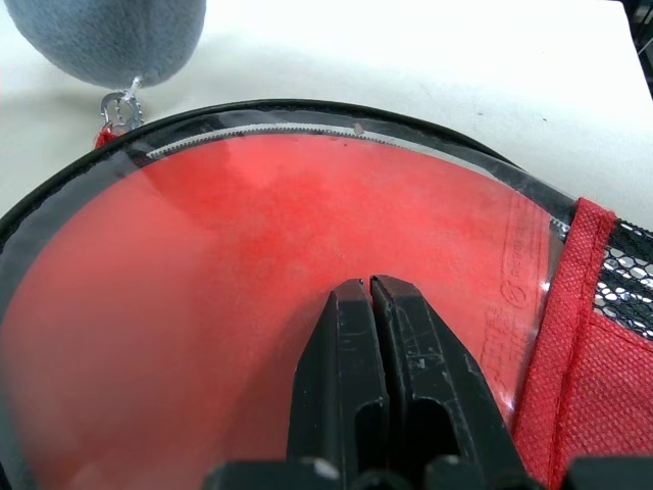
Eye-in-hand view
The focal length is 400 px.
Please determine how far apart the surface at (460, 323) and the surface at (576, 294) are. (in inches) Reply in plain English.
=> The 3D distance between the surface at (460, 323) and the surface at (576, 294) comes to 1.5 in.
What is the distance between the camera and the surface at (330, 314)? (in inches) Reply in plain English.
=> The camera depth at the surface at (330, 314) is 3.2 in.
Of the surface at (67, 404) and the surface at (460, 323), which is a longer way from the camera? Reply in plain English.
=> Of the pair the surface at (67, 404) and the surface at (460, 323), the one farther out is the surface at (460, 323).
Depth reading at the surface at (576, 294)? (in inches) Reply in plain English.
=> From the lens, the surface at (576, 294) is about 4.6 in away.
